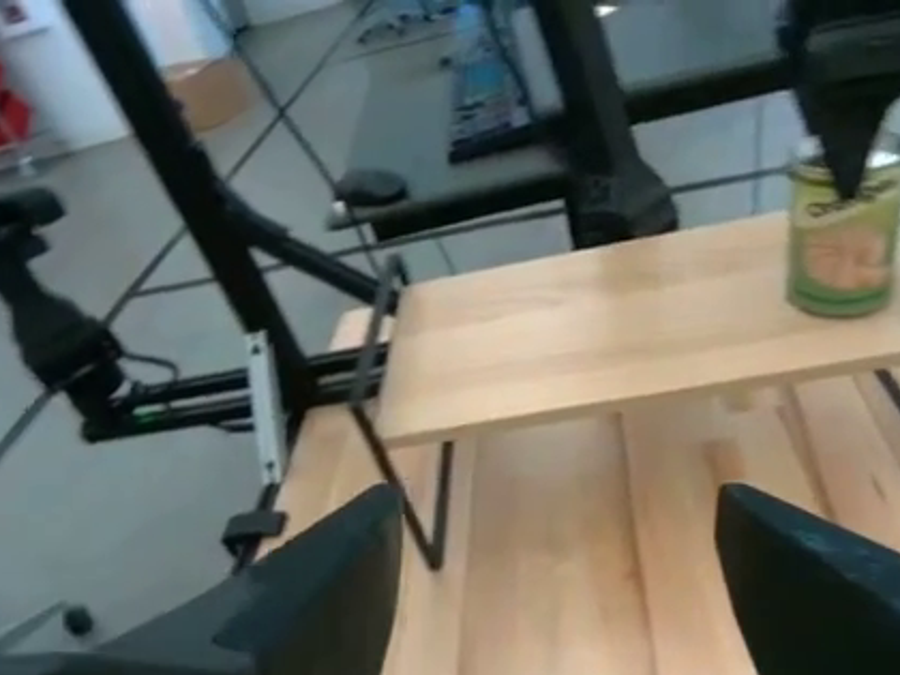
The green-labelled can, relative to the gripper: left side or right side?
right
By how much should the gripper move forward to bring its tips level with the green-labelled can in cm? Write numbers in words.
thirty-two centimetres
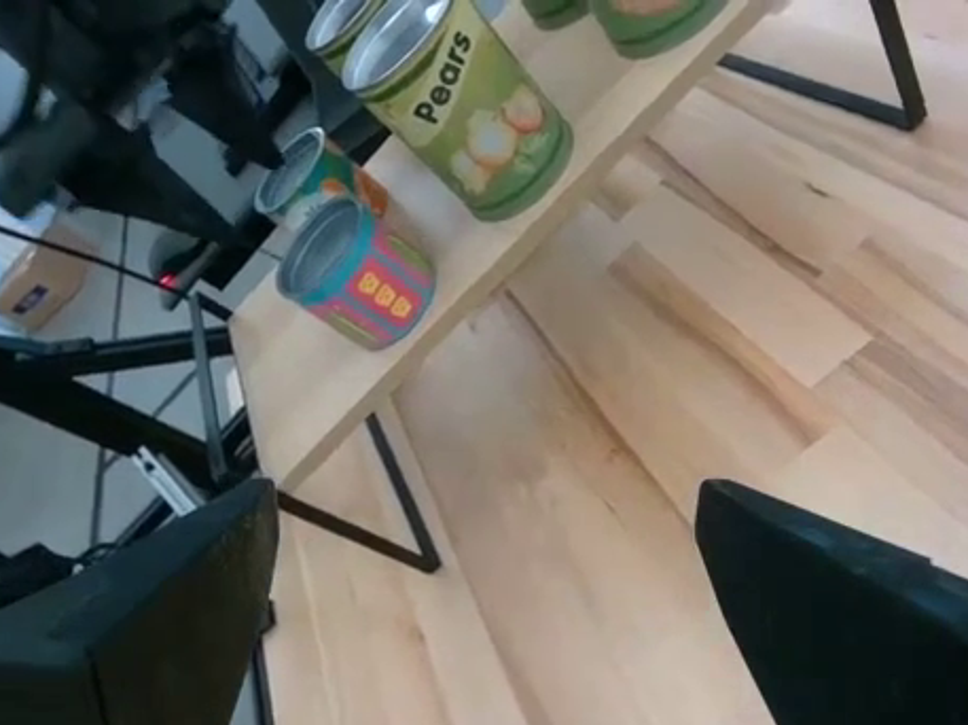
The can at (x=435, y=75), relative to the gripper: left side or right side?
left
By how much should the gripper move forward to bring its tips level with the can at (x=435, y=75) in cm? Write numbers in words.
twenty-three centimetres
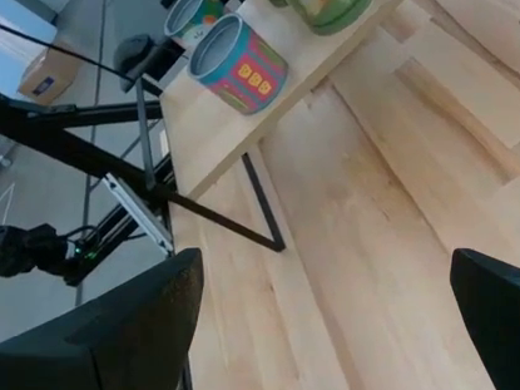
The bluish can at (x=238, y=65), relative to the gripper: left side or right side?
left
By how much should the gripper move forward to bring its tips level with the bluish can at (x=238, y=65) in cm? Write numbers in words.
twenty-four centimetres
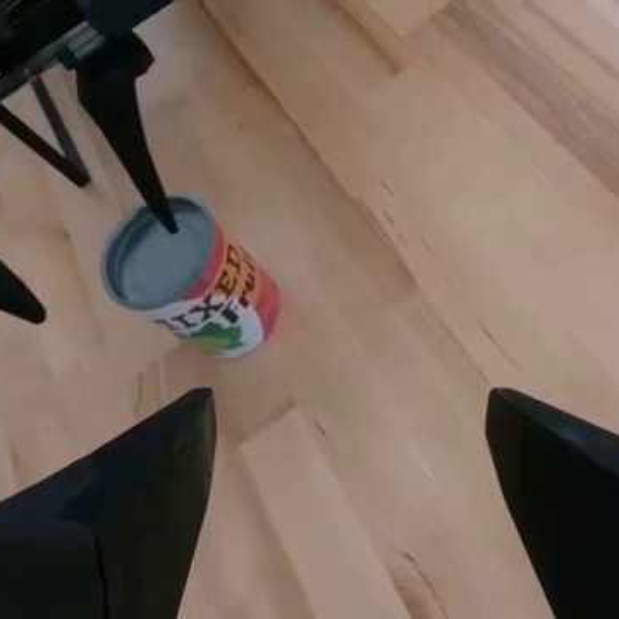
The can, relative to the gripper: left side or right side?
left
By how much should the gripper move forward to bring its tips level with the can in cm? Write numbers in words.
sixteen centimetres
